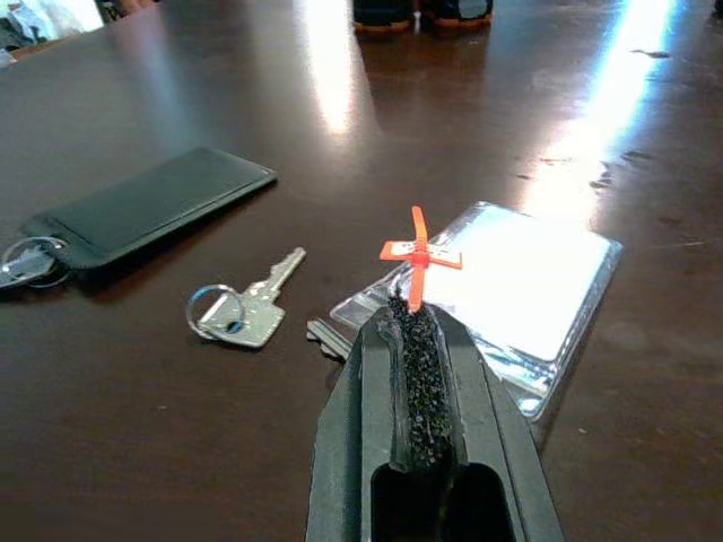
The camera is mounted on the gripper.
1. is the spot at (240, 178) nearer to camera compared to the spot at (693, 521)
Return JSON.
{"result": false}
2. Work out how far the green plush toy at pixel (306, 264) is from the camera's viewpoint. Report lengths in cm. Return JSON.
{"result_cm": null}
3. In this photo, does the spot at (634, 349) lie less than 7 centimetres from the point the shot was taken from? Return JSON.
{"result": false}
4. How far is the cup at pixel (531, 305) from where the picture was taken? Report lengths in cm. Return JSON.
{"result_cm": null}
